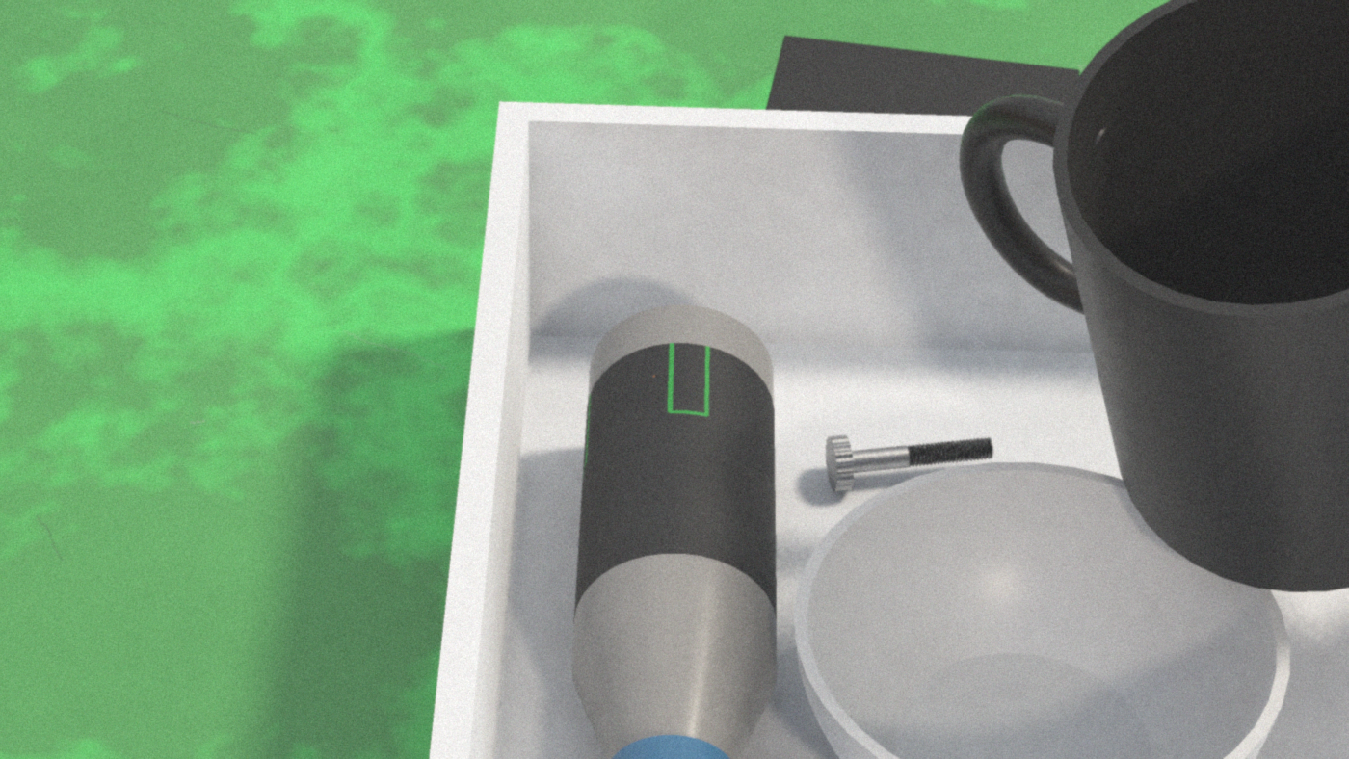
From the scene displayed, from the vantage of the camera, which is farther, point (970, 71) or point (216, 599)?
point (970, 71)

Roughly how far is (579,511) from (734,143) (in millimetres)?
103

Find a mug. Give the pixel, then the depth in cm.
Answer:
(1213, 214), 70.9 cm

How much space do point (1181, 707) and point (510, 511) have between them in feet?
0.56

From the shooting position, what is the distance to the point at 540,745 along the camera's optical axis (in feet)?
2.31

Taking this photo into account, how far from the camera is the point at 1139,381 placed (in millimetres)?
644

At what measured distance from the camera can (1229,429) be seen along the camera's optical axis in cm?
63.6

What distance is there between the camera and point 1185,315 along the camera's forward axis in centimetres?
60.7

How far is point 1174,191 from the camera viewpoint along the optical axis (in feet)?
2.28

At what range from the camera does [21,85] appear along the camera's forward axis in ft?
2.98

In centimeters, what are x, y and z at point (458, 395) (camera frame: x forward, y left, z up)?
(80.4, 5.8, -0.4)

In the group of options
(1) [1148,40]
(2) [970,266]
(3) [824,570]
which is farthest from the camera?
(2) [970,266]

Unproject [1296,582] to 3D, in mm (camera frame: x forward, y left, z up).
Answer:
(683, -141, -46)

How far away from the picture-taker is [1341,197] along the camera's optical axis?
0.70 m

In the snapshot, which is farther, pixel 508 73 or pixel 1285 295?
pixel 508 73

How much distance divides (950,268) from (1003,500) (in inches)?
3.89

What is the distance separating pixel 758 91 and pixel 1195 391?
0.31 m

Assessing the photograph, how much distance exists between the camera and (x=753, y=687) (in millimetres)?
678
